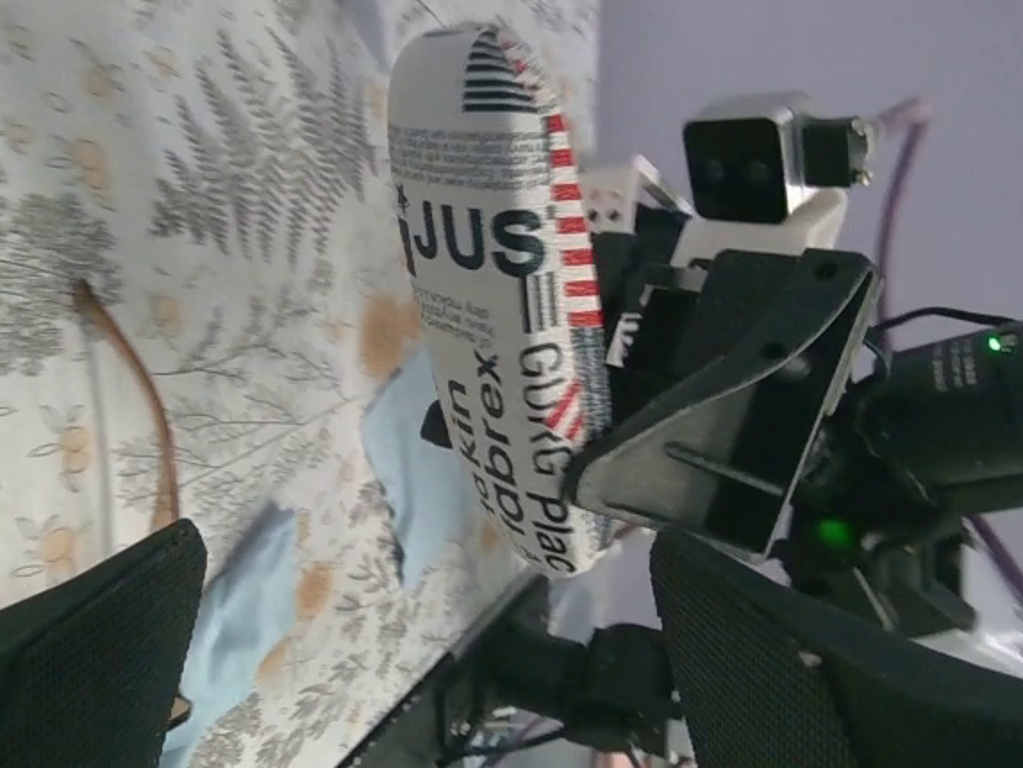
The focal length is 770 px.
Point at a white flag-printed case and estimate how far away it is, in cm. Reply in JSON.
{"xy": [481, 141], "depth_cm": 17.3}
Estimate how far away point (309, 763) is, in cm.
41.2
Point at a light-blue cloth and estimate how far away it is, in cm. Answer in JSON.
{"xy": [416, 468], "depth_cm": 47.5}
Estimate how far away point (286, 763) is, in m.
0.39
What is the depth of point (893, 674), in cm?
7.7
